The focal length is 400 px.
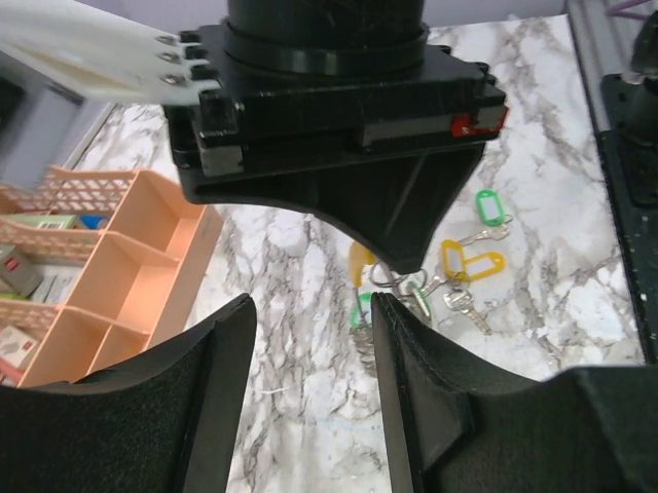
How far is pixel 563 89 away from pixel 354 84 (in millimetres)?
512

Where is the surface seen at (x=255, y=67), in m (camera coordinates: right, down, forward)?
(-0.020, -0.049, 0.106)

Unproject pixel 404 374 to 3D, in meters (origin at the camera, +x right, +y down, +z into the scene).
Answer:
(0.016, 0.027, 0.089)

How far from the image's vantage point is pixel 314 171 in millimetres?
131

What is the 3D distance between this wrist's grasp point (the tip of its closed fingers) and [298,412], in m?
0.235

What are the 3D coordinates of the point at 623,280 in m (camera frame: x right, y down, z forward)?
(0.259, 0.026, 0.356)

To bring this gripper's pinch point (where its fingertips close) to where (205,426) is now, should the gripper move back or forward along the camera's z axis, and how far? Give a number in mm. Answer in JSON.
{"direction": "back", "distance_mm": 62}

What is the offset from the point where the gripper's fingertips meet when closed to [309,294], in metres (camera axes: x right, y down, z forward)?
(-0.016, 0.024, 0.261)

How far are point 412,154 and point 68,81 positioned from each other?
9.1cm

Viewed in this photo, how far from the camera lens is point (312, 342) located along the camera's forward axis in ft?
1.253

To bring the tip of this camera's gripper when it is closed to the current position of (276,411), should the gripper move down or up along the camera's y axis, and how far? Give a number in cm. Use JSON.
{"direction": "down", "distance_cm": 12.2}

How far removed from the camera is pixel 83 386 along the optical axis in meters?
0.064

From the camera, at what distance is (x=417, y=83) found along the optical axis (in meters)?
0.104

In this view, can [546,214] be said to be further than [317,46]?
Yes

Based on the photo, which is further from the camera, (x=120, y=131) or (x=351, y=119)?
(x=120, y=131)

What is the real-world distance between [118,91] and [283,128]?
0.127ft

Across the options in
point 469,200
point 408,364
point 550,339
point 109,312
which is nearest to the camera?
point 408,364

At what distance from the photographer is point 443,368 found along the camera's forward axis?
0.078 m

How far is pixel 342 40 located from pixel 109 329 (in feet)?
1.154

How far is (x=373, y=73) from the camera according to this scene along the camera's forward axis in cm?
10.6

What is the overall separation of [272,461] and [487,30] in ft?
2.069

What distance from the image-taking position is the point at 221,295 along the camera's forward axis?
430mm

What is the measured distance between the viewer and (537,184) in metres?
0.428

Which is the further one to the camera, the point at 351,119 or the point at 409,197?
the point at 409,197

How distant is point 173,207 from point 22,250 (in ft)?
0.585

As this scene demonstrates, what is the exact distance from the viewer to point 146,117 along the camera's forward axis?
64.3 cm

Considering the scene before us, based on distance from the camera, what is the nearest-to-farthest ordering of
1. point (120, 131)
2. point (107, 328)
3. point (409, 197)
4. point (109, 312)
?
point (409, 197)
point (107, 328)
point (109, 312)
point (120, 131)
